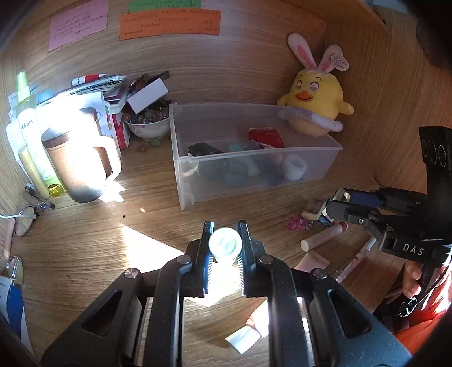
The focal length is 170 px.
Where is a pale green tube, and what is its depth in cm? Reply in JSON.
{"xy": [225, 245], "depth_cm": 9.1}
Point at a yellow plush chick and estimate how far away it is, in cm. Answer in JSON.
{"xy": [315, 106], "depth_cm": 32.6}
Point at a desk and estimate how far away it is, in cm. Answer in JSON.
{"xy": [84, 248], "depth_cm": 14.8}
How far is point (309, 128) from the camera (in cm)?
33.4
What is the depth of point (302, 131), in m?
0.329
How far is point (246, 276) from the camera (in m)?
0.072
